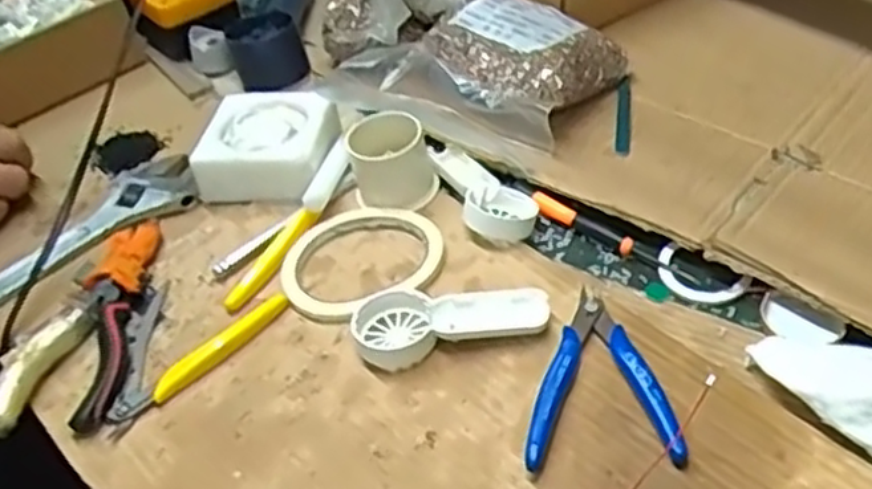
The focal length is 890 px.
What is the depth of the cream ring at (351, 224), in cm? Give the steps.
Edge pixels: (283, 293), (437, 226)
True size across the line of sight ≈ 10.7 cm
Apparent size = sqrt((437 - 283)^2 + (293 - 226)^2) = 168 px
Distance from the camera = focal length * true size / apparent size = 890 * 10.7 / 168 = 56.7 cm
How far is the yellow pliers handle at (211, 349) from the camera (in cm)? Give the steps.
Edge pixels: (151, 396), (288, 299)
True size across the line of sight ≈ 9.9 cm
Apparent size = sqrt((288 - 151)^2 + (396 - 299)^2) = 168 px
Distance from the camera = focal length * true size / apparent size = 890 * 9.9 / 168 = 52.4 cm
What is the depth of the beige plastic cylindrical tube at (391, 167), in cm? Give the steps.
Edge pixels: (392, 111), (392, 208)
True size across the line of sight ≈ 6.7 cm
Apparent size = 208 - 111 = 97 px
Distance from the camera = focal length * true size / apparent size = 890 * 6.7 / 97 = 61.5 cm
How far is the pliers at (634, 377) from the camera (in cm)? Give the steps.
Edge pixels: (583, 289), (682, 468)
True size across the line of sight ≈ 11.3 cm
Apparent size = sqrt((682 - 583)^2 + (468 - 289)^2) = 205 px
Distance from the camera = focal length * true size / apparent size = 890 * 11.3 / 205 = 49.1 cm
